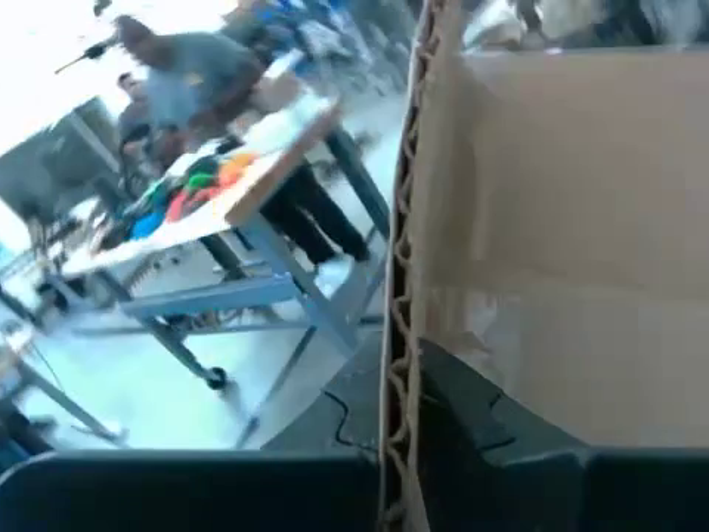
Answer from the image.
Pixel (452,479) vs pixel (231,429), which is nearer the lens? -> pixel (452,479)
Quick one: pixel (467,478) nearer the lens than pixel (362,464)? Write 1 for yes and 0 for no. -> 0
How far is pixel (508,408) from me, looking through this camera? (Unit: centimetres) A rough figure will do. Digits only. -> 7
